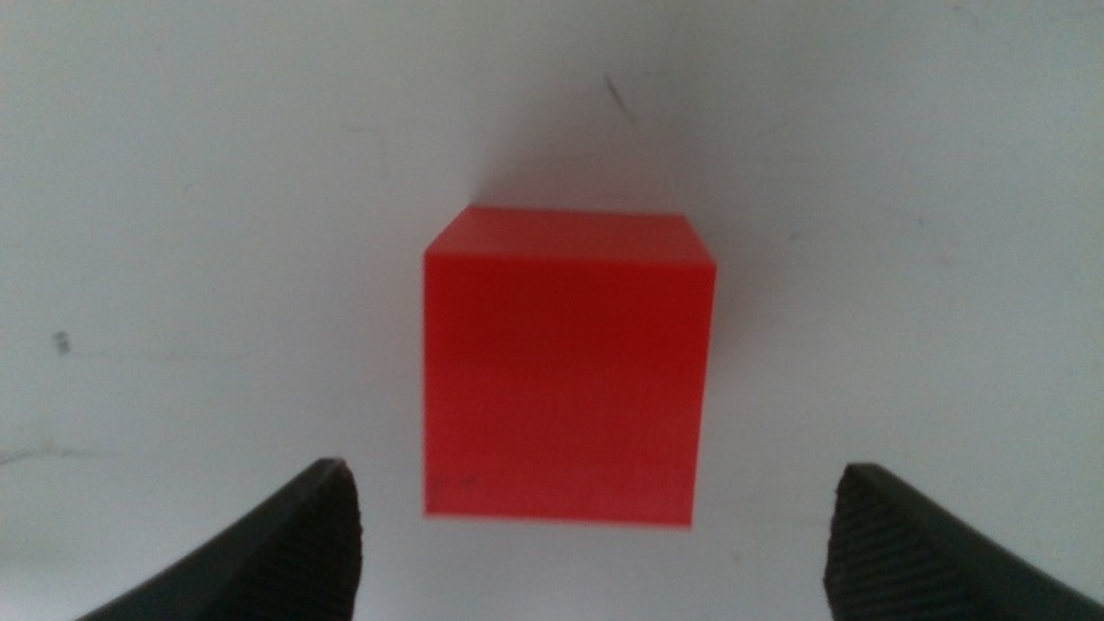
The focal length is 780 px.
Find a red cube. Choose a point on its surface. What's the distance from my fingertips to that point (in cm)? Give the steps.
Where the fingertips would meet: at (595, 516), depth ≈ 11.9 cm
Red cube: at (570, 292), depth ≈ 13.6 cm
Ahead = object depth - fingertip depth = 13.6 - 11.9 = 1.7 cm
Right of the fingertips ≈ -0.3 cm
Down from the fingertips ≈ -3.4 cm
Distance = sqrt(ahead^2 + right^2 + down^2) = sqrt(1.7^2 + (-0.3)^2 + (-3.4)^2) = 3.8 cm
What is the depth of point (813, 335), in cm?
18.1
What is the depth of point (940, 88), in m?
0.165
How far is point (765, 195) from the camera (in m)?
0.172
